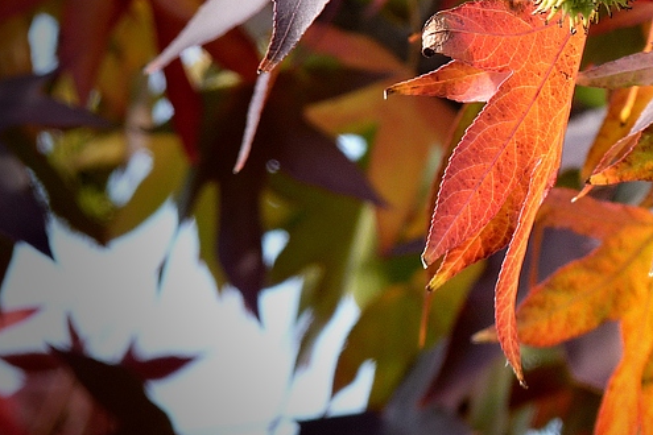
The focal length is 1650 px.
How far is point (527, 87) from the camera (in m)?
0.38
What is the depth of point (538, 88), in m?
0.38
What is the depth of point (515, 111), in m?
0.38
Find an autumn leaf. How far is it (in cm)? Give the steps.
Pixel: (501, 141)
Opposite edges: (515, 4), (515, 371)
Apparent size = 371 − 4 = 367 px
True size ≈ 8.4 cm
Distance = focal length × true size / apparent size = 1650 × 8.4 / 367 = 37.8 cm
